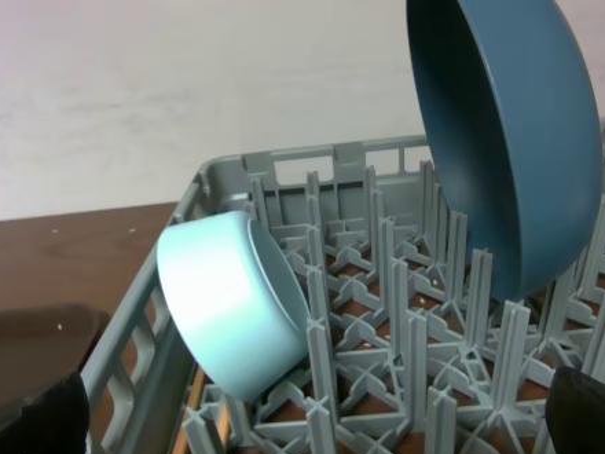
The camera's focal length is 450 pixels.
| tool tip to the blue plate seen at [499, 70] | 5.6 in |
